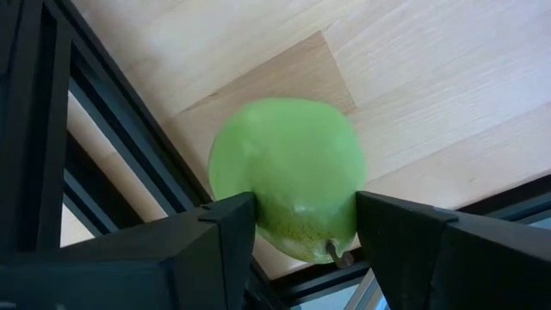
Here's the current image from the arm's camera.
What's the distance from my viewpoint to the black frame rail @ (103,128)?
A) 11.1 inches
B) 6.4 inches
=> B
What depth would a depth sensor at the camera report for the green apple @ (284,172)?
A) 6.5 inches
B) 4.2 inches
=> B
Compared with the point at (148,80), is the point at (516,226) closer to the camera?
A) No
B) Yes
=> B
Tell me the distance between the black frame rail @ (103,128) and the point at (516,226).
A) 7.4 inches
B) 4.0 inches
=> A
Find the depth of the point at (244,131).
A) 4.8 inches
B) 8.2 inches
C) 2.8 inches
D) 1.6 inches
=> A
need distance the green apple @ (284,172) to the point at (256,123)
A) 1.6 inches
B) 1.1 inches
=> B
